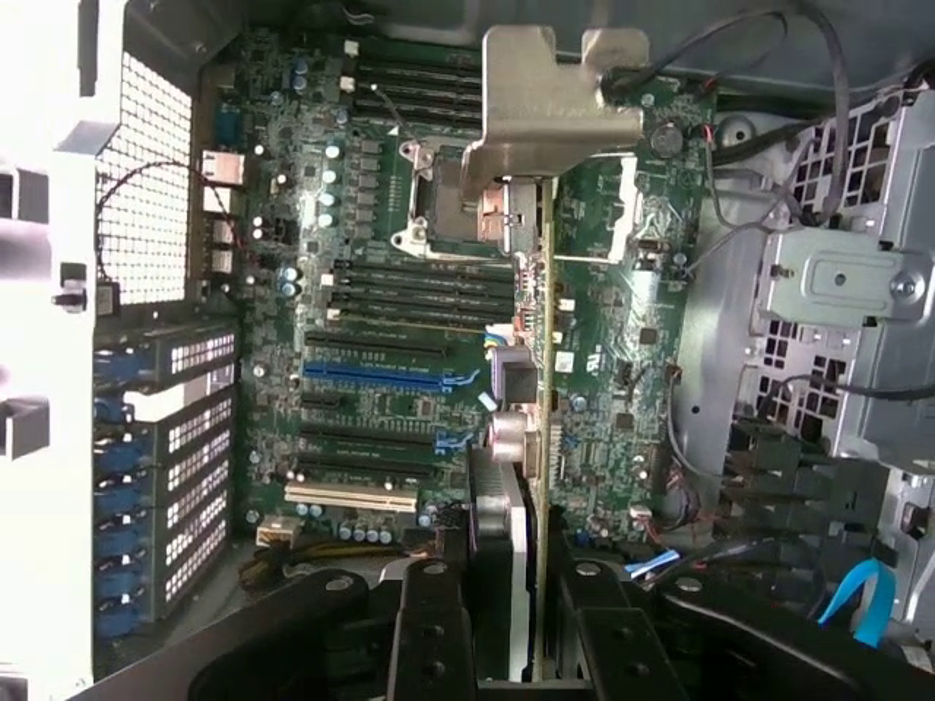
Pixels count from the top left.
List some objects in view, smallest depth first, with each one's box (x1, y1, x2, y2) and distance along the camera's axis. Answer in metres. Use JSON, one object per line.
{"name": "blue cable strap", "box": [818, 559, 896, 647], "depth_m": 0.244}
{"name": "black cable", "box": [649, 536, 828, 619], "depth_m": 0.294}
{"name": "metal drive bracket", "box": [760, 228, 934, 329], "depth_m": 0.294}
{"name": "black cable", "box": [757, 374, 935, 419], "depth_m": 0.301}
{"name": "black cable", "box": [666, 369, 735, 482], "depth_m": 0.350}
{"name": "green motherboard", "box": [218, 29, 714, 543], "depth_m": 0.366}
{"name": "black cable", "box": [717, 92, 833, 121], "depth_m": 0.373}
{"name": "black cable", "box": [713, 118, 823, 168], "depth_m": 0.375}
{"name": "black cable", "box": [714, 168, 804, 222], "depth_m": 0.379}
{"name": "black cable", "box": [657, 478, 701, 533], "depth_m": 0.393}

